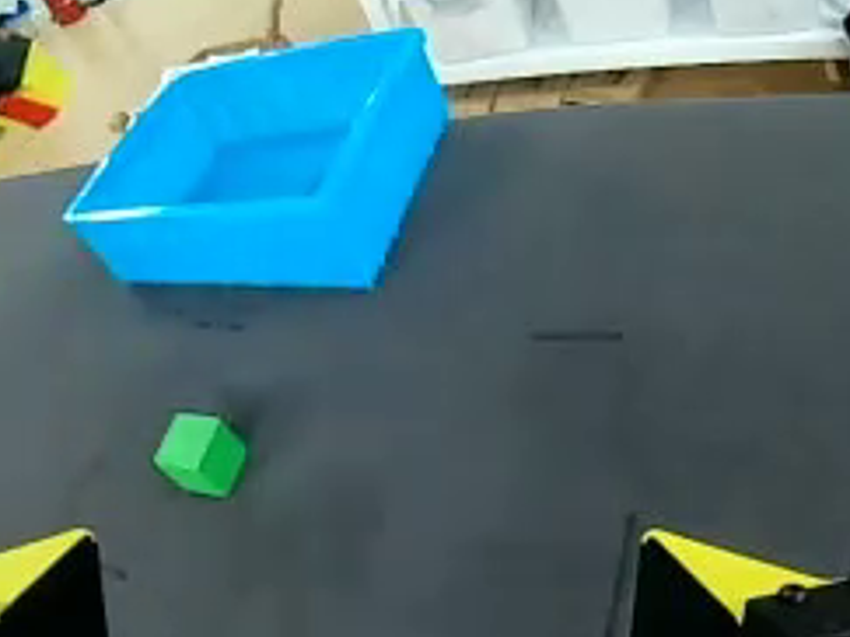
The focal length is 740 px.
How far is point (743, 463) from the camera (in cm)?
26.7
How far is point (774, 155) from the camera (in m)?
0.367
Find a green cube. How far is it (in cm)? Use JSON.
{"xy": [201, 460], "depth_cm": 34.0}
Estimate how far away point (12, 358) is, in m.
0.516
